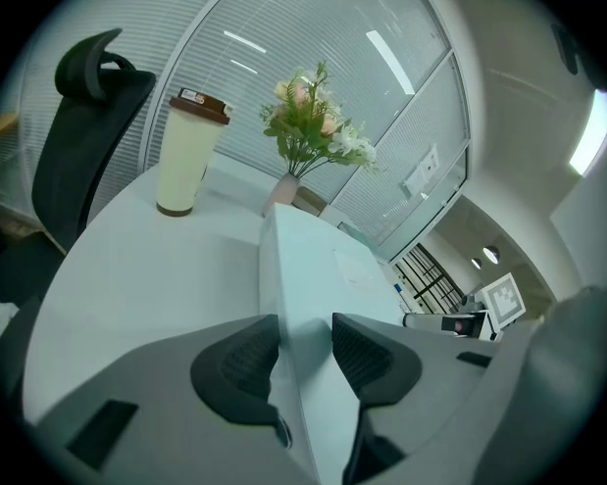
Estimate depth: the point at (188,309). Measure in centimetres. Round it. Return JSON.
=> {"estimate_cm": 14}
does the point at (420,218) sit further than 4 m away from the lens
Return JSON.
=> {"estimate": false}
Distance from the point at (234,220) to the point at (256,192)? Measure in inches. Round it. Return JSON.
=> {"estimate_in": 8}
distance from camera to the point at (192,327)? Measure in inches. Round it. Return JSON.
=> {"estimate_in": 5}
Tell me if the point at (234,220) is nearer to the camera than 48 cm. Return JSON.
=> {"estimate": true}
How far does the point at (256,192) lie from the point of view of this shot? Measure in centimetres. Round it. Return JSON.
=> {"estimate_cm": 47}
